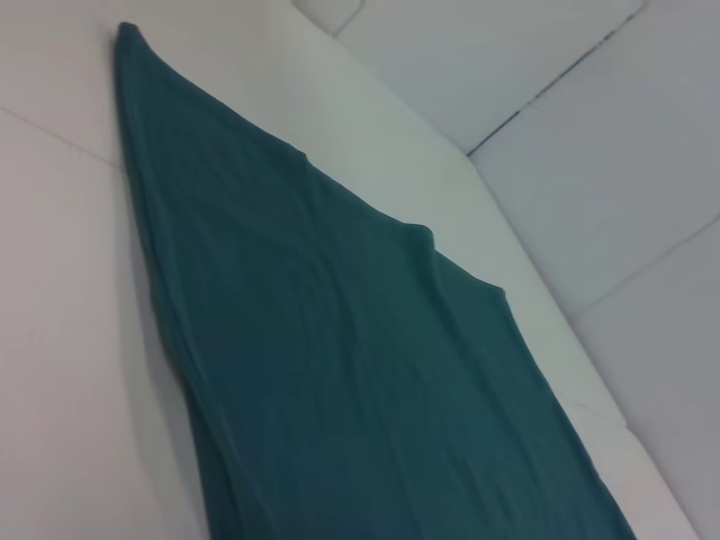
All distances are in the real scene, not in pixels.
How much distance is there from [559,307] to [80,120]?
2.853 ft

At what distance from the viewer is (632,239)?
105.8 centimetres

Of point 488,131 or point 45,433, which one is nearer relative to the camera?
point 45,433

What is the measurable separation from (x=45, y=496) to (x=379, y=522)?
18.3cm

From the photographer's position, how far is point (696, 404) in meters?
0.92

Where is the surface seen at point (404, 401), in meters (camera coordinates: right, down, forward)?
(0.036, 0.088, 0.473)

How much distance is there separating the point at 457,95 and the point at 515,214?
0.23m

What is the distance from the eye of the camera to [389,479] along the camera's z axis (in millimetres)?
395

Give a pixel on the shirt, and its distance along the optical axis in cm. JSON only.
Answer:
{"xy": [339, 338], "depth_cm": 45.6}

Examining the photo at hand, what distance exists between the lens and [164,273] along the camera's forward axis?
0.35 meters

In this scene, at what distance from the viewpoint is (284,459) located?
0.33 meters

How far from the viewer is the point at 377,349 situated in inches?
19.29

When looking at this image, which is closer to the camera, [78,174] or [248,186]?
[78,174]

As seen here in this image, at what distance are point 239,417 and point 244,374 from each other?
0.03 m

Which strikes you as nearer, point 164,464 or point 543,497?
point 164,464

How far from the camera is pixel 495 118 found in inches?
49.88

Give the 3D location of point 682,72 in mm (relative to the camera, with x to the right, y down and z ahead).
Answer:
(522, -320, 1096)

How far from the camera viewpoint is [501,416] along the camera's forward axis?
0.59 meters
